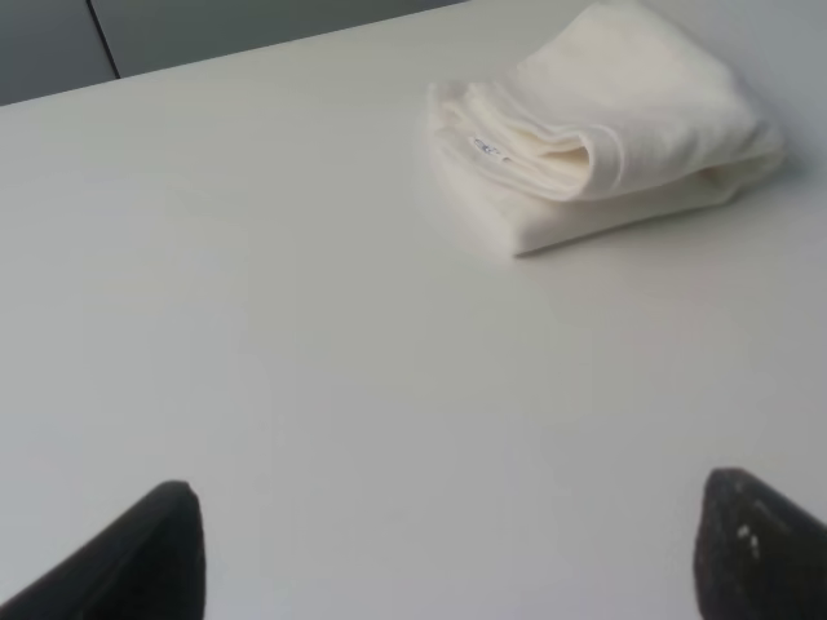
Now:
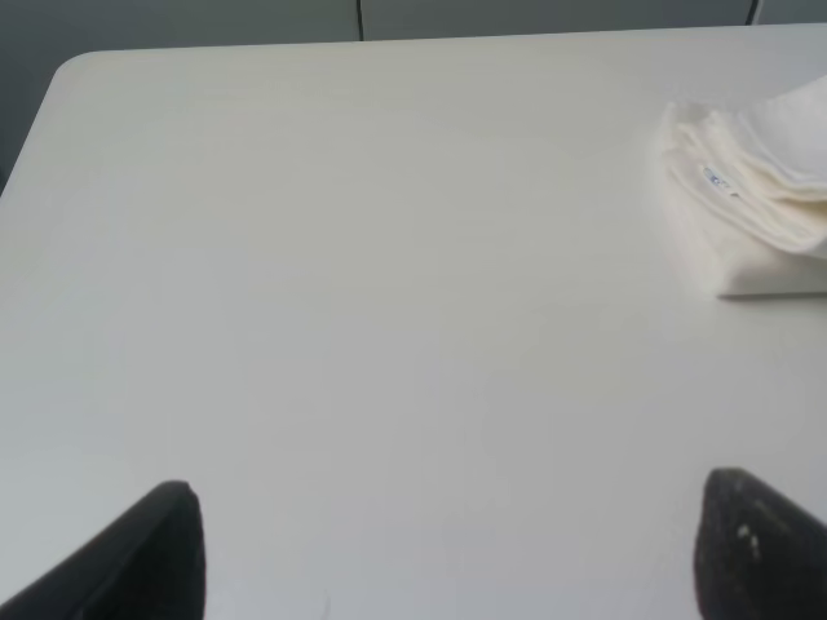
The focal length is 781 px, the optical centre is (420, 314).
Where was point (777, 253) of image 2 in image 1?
[553, 205]
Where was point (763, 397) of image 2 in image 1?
[570, 340]
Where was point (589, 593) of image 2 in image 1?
[453, 571]
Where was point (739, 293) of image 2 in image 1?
[531, 249]
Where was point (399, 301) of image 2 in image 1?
[209, 337]
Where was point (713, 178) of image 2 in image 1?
[485, 147]
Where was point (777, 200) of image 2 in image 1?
[542, 156]
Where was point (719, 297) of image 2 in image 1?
[514, 257]
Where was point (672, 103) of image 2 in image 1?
[433, 84]
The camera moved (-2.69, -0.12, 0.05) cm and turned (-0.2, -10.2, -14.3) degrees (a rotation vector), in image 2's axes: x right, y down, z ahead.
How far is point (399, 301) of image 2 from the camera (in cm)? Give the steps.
In image 1: (209, 337)
Lens distortion: small
With the camera's turn undone = (209, 337) rotated by (0.2, 10.2, 14.3) degrees = (353, 299)
Disparity in x = 353 − 399 = -46 px
Pixels from centre = 353 − 420 = -67 px
Depth = (focal length × move right − pixels from centre × move ahead) / disparity = (781 × (-2.69) − (-67) × 0.05) / (-46) = (-2100.89 − (-3.35)) / (-46) = -2097.54 / (-46) = 45.6 cm
